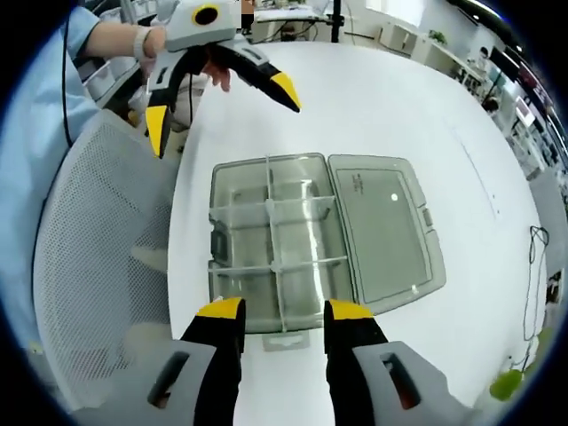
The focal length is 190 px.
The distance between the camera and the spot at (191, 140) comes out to 26.5 cm.
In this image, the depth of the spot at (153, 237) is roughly 21.7 cm.
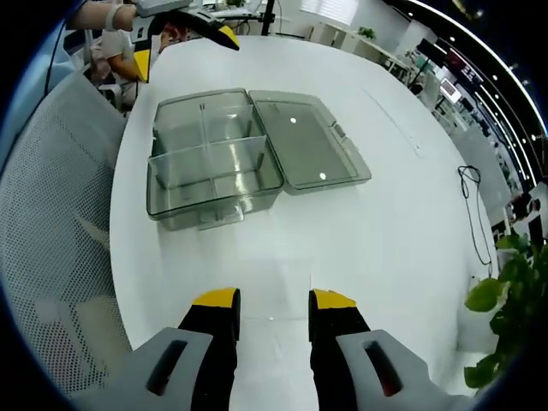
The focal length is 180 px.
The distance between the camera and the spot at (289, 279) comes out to 16.2 cm.
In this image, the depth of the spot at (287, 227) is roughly 18.3 cm.
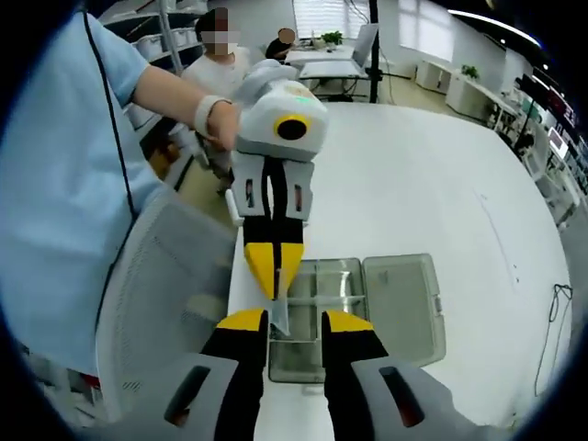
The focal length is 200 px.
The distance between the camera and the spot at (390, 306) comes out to 21.7 cm.
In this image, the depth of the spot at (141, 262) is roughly 19.7 cm.
